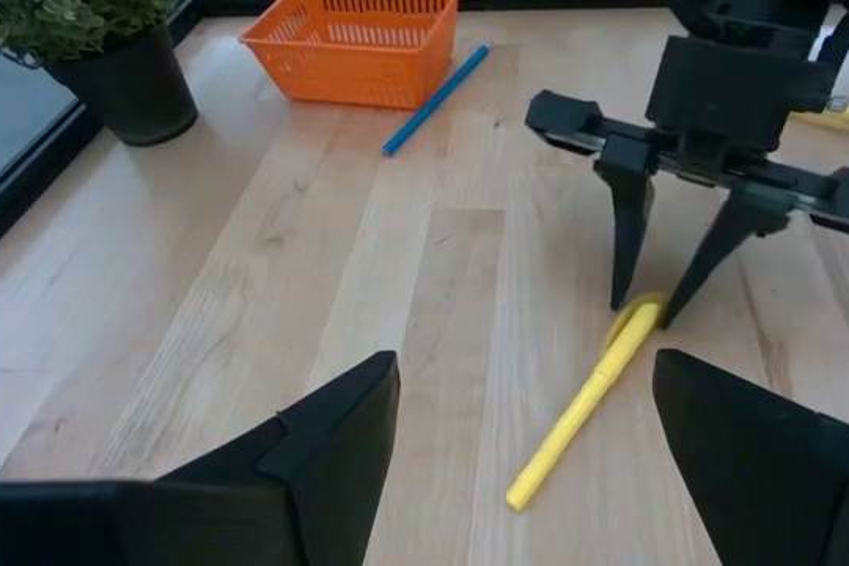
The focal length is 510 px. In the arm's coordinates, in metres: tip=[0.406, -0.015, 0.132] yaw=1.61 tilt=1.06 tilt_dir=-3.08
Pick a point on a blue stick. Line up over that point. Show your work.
Blue stick: at (478, 55)
Spot straight below the gripper: (524, 545)
Gap right in the image ≈ -0.023 m
Gap up in the image ≈ 0.394 m
Image right, in the arm's axes = (cos(yaw), sin(yaw)) = (cos(1.61), sin(1.61)) = (-0.039, 0.999)
Image up, in the arm's axes = (-sin(yaw), cos(yaw)) = (-0.999, -0.039)
Move = gap right · image right + gap up · image up = -0.023 · (-0.039, 0.999) + 0.394 · (-0.999, -0.039) = (-0.393, -0.038) m
Target = tip + move = (0.406, -0.015) + (-0.393, -0.038) = (0.013, -0.053) m
Distance to move = √((-0.393)² + (-0.038)²) = 0.395 m
Already lined up (within 0.02 m)? 0.395 ≥ 0.02, so no
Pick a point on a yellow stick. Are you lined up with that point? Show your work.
Yellow stick: at (635, 321)
Spot straight below the gripper: (524, 545)
Gap right in the image ≈ 0.063 m
Gap up in the image ≈ 0.105 m
Image right, in the arm's axes = (cos(yaw), sin(yaw)) = (cos(1.61), sin(1.61)) = (-0.039, 0.999)
Image up, in the arm's axes = (-sin(yaw), cos(yaw)) = (-0.999, -0.039)
Move = gap right · image right + gap up · image up = 0.063 · (-0.039, 0.999) + 0.105 · (-0.999, -0.039) = (-0.107, 0.059) m
Target = tip + move = (0.406, -0.015) + (-0.107, 0.059) = (0.299, 0.044) m
Distance to move = √((-0.107)² + 0.059²) = 0.122 m
Lined up (within 0.02 m)? 0.122 ≥ 0.02, so no
